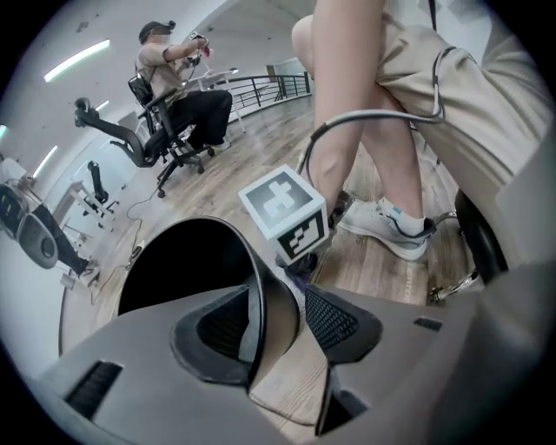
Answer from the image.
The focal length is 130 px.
please estimate depth for the surface at column 255, row 211
(in centimetres) 12.1
What's the additional depth of the surface at column 253, row 103 compared with the surface at column 333, row 204, in centimetres? 242.4
Which sits further from the lens, the surface at column 223, row 137 or the surface at column 309, row 109? surface at column 309, row 109
Please estimate how far the surface at column 275, row 151 lies from the surface at column 223, row 137. (in centimetres) 76.5
how much further back is the surface at column 275, row 151 compared to the surface at column 291, row 284
(in centimetres) 47.4
How distant is the surface at column 255, row 211 from the surface at column 309, row 109, in centimetres? 226.0
